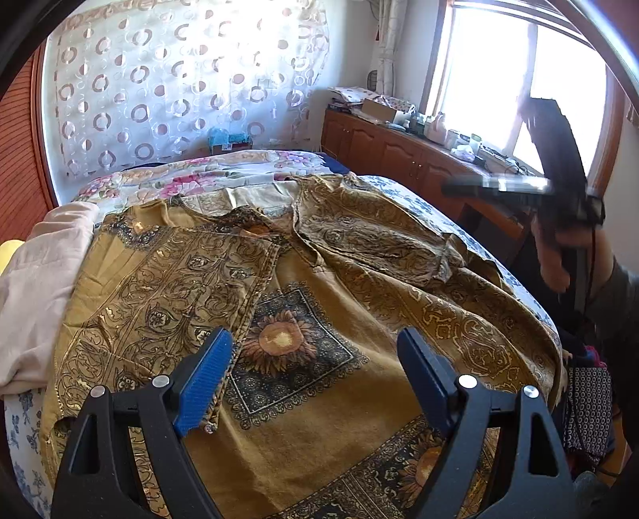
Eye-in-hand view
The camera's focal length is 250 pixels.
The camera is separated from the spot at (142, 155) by 139 cm.
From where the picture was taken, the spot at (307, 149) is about 207 cm away.
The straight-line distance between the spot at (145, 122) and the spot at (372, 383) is 203 cm.
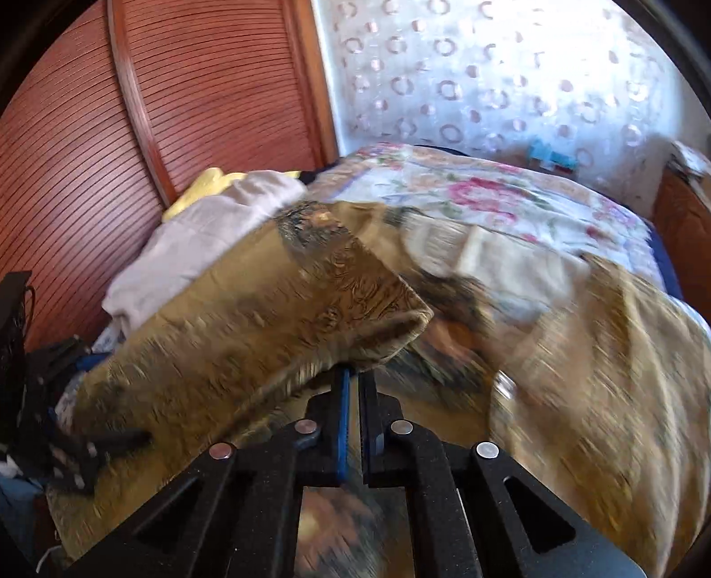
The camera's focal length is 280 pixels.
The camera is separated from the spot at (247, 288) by 21 cm.
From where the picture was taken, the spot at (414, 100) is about 151 cm away.
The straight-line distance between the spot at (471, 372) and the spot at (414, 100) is 193 cm.
